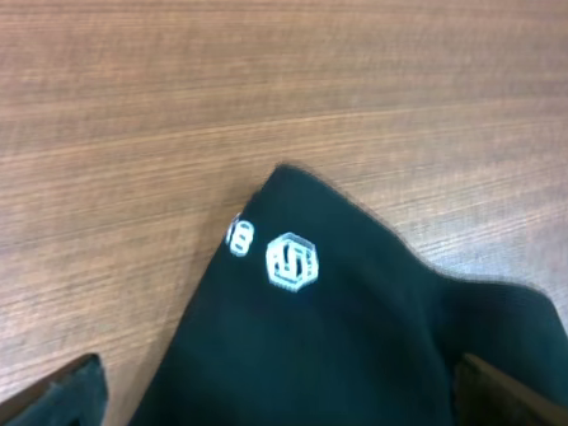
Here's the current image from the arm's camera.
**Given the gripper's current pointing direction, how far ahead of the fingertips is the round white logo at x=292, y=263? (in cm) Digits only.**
6.1

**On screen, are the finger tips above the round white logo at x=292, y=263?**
no

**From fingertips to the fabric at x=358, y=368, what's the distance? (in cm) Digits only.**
6.2

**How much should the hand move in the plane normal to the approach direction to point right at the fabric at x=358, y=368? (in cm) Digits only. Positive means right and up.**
2.8, -3.8

